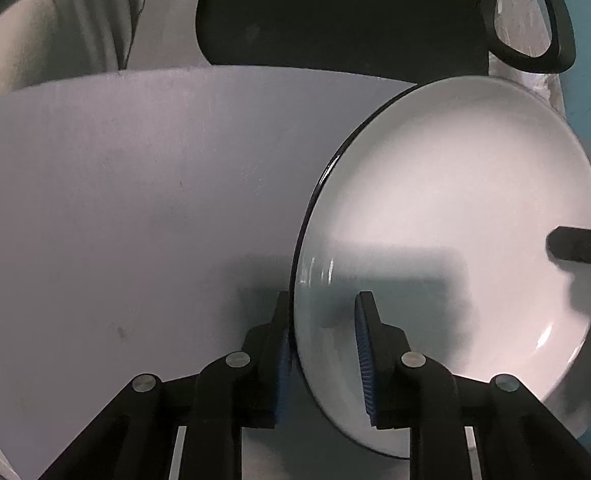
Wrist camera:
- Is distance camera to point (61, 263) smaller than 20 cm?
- yes
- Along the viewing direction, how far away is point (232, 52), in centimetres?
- 35.5 cm
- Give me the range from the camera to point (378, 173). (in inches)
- 4.4 in
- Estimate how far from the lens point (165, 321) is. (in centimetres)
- 15.1 cm
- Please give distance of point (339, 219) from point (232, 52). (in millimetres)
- 356 mm
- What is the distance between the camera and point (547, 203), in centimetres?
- 12.8 cm
